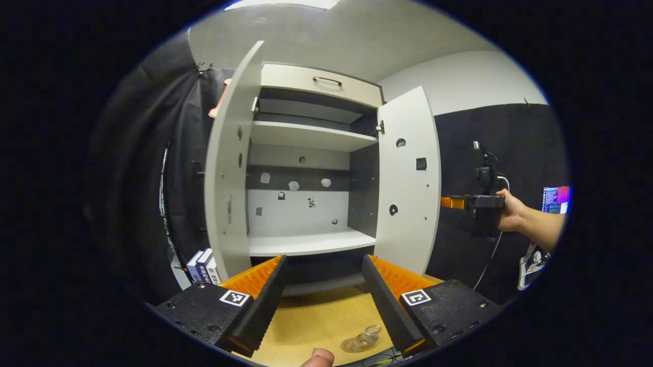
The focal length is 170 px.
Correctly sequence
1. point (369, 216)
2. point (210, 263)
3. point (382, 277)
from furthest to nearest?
1. point (369, 216)
2. point (210, 263)
3. point (382, 277)

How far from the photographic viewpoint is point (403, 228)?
0.443 m

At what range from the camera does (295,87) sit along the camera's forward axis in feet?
1.454

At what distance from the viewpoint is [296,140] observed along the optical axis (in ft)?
2.032

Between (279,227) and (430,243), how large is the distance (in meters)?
0.601

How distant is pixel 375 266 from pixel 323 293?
27.46 inches

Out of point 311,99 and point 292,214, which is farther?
point 292,214

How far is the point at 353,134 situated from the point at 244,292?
573 mm

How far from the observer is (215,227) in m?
0.172

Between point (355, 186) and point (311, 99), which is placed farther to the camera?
point (355, 186)

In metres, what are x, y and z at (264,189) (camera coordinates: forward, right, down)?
(0.672, -0.266, 0.019)

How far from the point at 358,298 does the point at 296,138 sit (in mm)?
841

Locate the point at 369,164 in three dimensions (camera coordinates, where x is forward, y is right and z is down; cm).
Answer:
(64.9, 18.0, -9.9)

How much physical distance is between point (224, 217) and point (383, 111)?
0.624 metres

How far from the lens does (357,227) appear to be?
71.4 cm

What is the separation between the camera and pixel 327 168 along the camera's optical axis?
770 mm

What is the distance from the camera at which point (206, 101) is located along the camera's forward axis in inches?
22.11

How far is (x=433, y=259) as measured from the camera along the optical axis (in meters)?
0.952

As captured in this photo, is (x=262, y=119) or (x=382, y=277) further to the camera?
(x=262, y=119)

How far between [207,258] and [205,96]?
86.4 centimetres

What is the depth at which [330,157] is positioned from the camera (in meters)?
0.776

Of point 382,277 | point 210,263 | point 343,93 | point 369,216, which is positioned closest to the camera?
point 382,277

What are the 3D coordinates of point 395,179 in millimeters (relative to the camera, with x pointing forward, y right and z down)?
(492, 227, -25)
